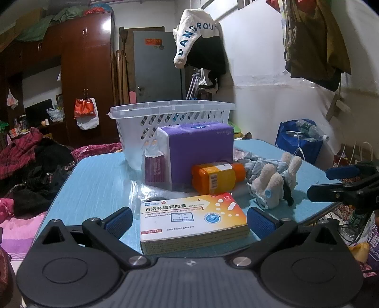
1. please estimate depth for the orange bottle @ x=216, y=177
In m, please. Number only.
0.244
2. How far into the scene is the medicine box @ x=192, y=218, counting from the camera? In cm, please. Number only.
19.6
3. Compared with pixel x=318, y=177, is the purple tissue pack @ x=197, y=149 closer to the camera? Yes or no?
Yes.
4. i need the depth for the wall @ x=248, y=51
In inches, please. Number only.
40.4
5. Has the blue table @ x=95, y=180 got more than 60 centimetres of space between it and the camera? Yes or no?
No.
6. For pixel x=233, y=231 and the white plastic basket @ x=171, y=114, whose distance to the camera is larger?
white plastic basket @ x=171, y=114
